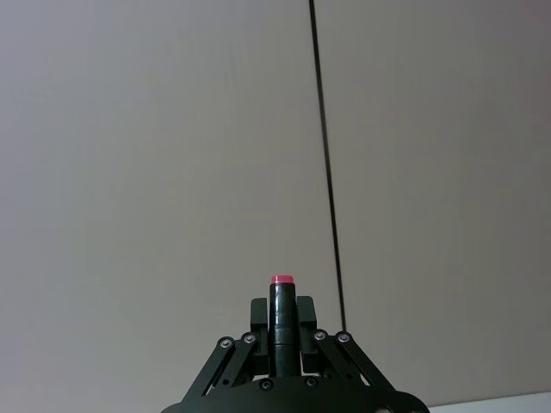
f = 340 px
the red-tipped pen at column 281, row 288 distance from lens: 0.154 meters
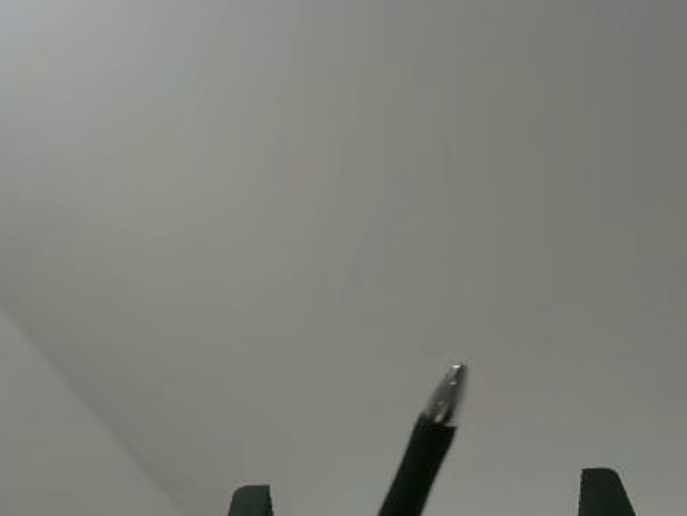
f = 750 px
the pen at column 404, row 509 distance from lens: 0.199 meters
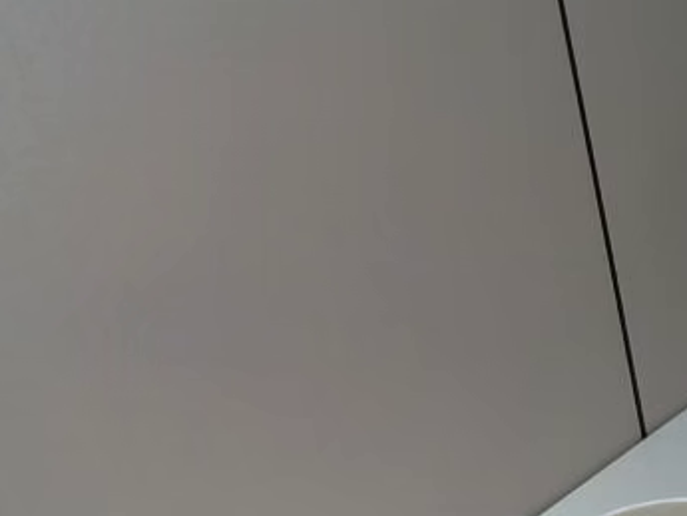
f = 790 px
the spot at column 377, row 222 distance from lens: 0.379 meters
